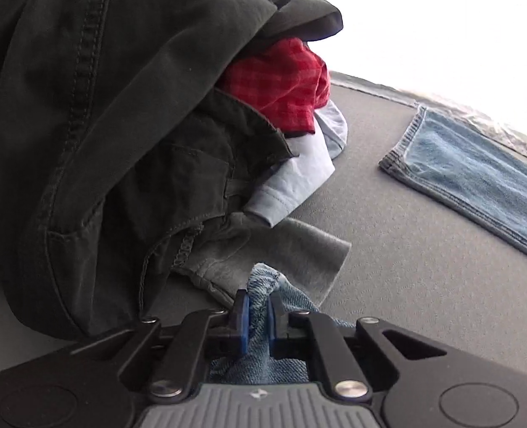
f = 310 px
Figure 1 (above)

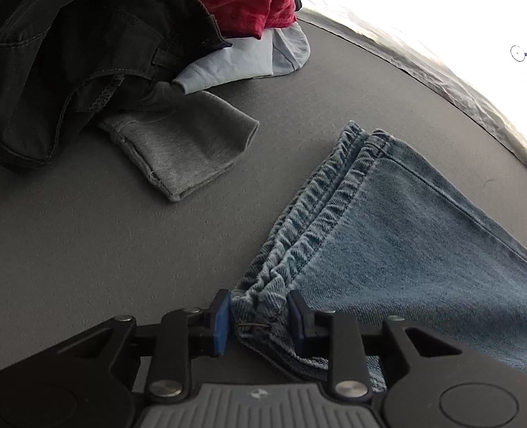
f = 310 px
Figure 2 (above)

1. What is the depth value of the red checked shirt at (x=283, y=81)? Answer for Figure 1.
232 millimetres
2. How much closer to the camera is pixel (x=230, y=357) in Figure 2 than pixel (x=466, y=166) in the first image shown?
185 millimetres
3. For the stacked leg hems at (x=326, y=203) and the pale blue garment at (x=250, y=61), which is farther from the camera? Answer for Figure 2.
The pale blue garment
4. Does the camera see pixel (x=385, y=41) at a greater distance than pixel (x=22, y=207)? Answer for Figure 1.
Yes
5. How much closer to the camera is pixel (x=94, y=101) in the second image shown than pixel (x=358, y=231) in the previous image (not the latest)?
87 millimetres
